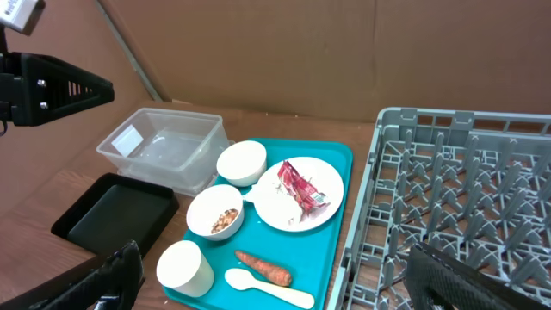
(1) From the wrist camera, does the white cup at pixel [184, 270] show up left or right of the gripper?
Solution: Easy: left.
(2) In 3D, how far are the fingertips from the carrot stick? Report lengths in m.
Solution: Something like 0.400 m.
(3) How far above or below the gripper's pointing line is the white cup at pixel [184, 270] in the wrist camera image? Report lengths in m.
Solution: Approximately 0.286 m down.
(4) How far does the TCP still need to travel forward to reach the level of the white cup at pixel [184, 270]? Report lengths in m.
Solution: The white cup at pixel [184, 270] is 0.256 m ahead.
